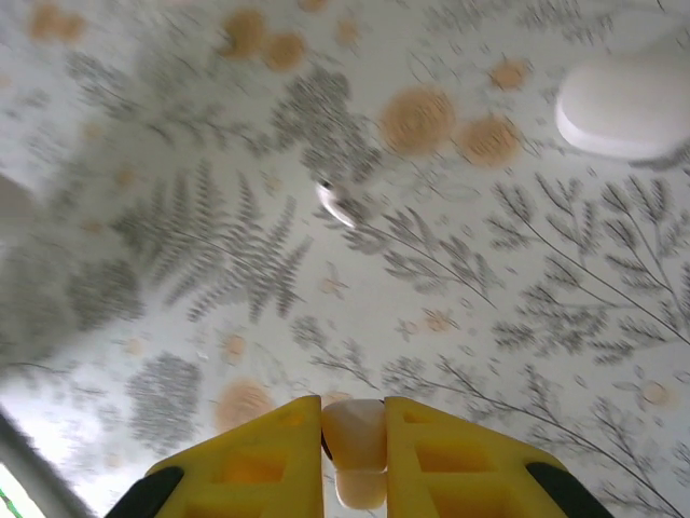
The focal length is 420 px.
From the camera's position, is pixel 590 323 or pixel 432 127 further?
pixel 432 127

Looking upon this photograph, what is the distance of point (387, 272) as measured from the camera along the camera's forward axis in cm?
22.8

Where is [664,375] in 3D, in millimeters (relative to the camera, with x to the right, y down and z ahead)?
(136, 50, 179)

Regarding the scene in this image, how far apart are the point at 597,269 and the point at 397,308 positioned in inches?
3.82

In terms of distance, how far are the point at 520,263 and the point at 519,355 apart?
4.4cm

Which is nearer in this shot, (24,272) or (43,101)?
(24,272)

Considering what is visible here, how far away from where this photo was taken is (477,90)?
227mm

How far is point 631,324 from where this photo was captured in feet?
0.612

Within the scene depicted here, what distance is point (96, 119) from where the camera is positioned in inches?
12.78

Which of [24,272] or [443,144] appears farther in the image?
[24,272]

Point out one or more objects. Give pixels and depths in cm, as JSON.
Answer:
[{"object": "small white earbud", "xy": [355, 464], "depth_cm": 8.6}]

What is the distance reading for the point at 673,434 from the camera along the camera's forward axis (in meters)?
0.175

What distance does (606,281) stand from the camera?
19.2 centimetres

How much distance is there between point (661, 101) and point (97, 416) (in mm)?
358

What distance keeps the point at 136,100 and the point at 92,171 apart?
63 mm

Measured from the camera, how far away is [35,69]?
1.183 ft

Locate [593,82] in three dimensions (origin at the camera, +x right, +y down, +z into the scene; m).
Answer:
(0.108, -0.078, 0.184)

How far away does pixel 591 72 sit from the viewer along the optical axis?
185mm
